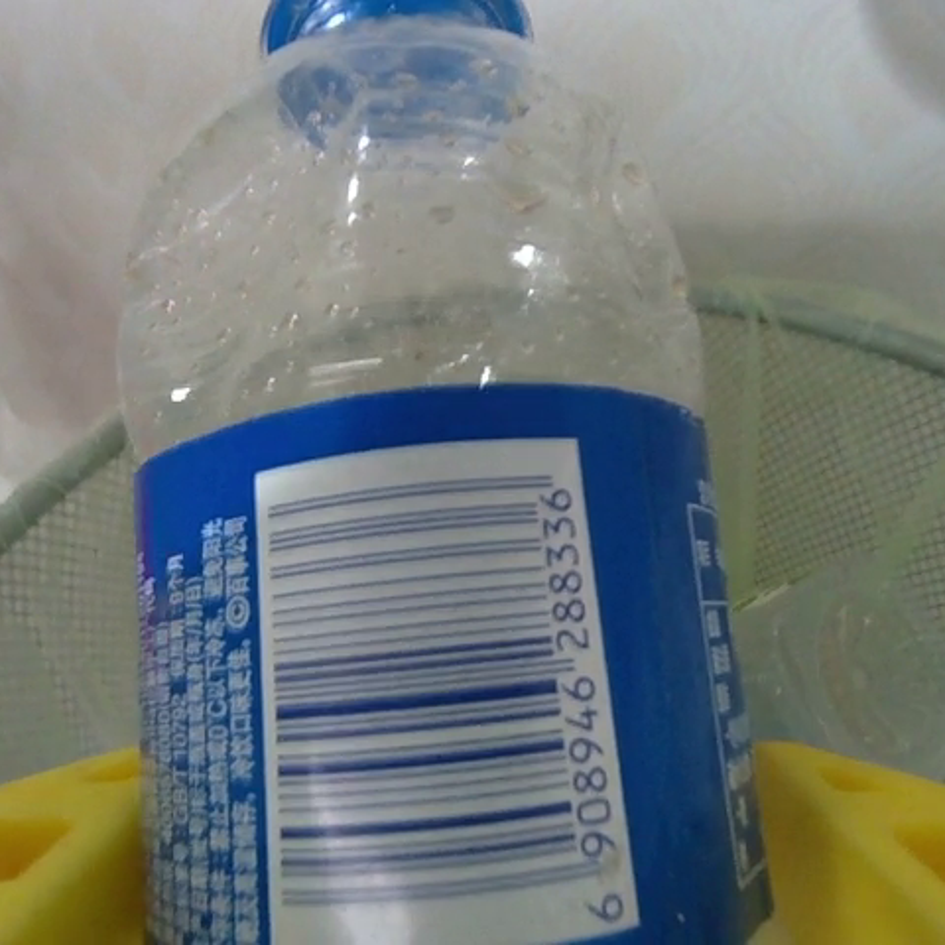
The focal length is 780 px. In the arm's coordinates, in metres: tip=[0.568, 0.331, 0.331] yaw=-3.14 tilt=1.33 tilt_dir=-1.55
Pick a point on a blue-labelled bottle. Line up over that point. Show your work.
Blue-labelled bottle: at (447, 719)
Spot straight below the gripper: (484, 778)
Gap right in the picture ≈ -0.001 m
Gap up in the picture ≈ -0.015 m (as if seen from straight overhead; perspective puts the point's pixel above the landing spot)
Picture right, in the arm's axes = (cos(yaw), sin(yaw)) = (cos(-3.14), sin(-3.14)) = (-1.000, -0.002)
Picture up, in the arm's axes = (-sin(yaw), cos(yaw)) = (0.002, -1.000)
Move = gap right · picture right + gap up · picture up = -0.001 · (-1.000, -0.002) + (-0.015) · (0.002, -1.000) = (0.001, 0.015) m
Goal = tip + move = (0.568, 0.331) + (0.001, 0.015) = (0.569, 0.346) m
Length of the move = √(0.001² + 0.015²) = 0.015 m
Already lined up (within 0.02 m)? 0.015 < 0.02, so yes
